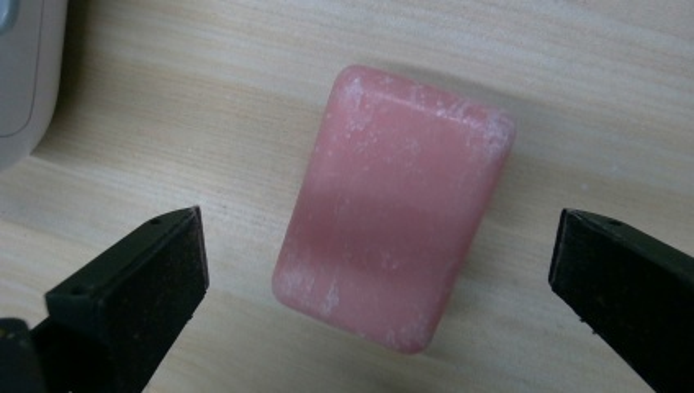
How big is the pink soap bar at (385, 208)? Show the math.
Real size ≈ 7.3 cm
Edge pixels: (340, 326), (433, 88)
Size in the image = √((433 - 340)² + (326 - 88)²) = 256 px
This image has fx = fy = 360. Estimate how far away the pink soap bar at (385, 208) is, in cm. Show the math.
Depth = focal length × real size / size in the image = 360 × 7.3 / 256 = 10.3 cm
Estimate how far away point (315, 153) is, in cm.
10.4
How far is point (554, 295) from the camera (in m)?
0.121
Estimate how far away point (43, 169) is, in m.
0.155
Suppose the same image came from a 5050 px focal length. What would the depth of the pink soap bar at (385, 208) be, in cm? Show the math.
Depth = focal length × real size / size in the image = 5050 × 7.3 / 256 = 144.0 cm
